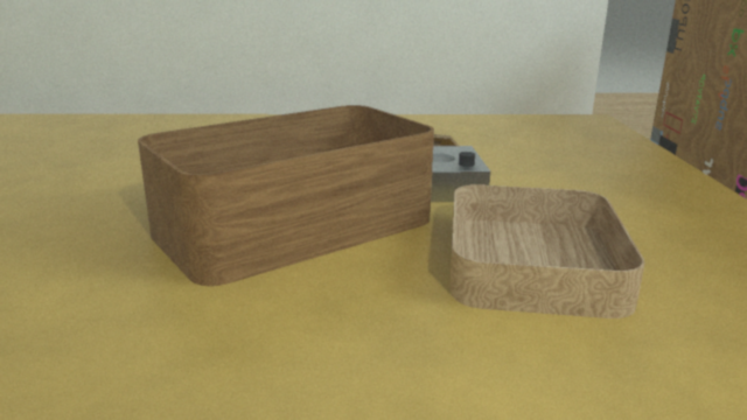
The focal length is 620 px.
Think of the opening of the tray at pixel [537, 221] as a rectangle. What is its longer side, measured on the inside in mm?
148 millimeters.
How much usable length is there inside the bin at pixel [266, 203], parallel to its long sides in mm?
214 millimeters.
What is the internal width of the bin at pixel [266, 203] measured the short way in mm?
119 millimeters.
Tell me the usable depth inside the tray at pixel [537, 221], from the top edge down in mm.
33 millimeters.
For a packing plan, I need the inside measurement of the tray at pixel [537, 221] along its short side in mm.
122 millimeters.
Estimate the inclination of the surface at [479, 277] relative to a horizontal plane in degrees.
90°.
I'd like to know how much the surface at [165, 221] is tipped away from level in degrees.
90°.
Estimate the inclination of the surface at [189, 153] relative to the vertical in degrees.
0°.
